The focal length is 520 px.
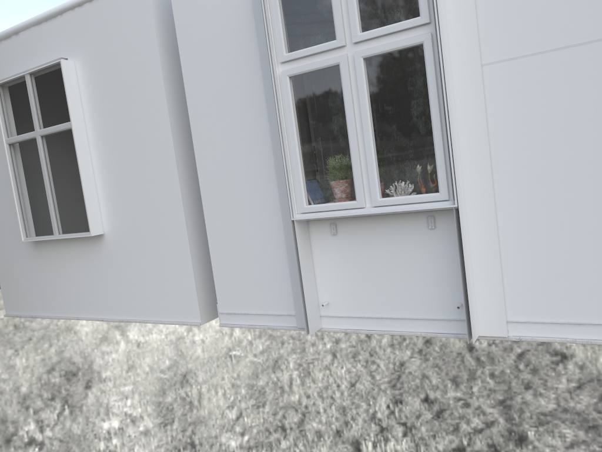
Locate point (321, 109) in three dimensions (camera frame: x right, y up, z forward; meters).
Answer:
(0.13, 0.72, 3.28)

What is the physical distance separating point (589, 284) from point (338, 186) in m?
1.51

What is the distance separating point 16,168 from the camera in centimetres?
507

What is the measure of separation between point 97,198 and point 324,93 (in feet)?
8.11

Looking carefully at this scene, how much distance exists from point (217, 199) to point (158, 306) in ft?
3.89

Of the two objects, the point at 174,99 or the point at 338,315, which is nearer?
the point at 338,315

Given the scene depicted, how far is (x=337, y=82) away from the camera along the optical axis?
3.20 metres

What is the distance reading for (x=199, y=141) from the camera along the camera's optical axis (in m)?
3.96

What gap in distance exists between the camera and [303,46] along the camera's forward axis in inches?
129

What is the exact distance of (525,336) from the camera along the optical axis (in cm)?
297

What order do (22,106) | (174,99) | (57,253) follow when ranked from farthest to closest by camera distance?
(22,106) → (57,253) → (174,99)

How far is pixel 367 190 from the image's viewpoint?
3205 millimetres

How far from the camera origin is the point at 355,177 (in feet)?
10.5

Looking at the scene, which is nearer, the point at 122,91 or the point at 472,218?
the point at 472,218

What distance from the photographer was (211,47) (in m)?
3.77

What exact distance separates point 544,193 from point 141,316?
340cm

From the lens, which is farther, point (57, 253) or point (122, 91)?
point (57, 253)

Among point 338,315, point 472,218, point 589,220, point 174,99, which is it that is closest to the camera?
point 589,220

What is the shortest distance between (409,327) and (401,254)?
0.47 meters

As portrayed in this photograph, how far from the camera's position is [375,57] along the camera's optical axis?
3.05 m

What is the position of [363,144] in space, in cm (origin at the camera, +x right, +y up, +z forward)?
(38, 48, 317)

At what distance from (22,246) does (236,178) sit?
2884 mm

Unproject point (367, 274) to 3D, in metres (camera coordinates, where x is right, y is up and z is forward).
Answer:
(0.43, -0.33, 3.42)
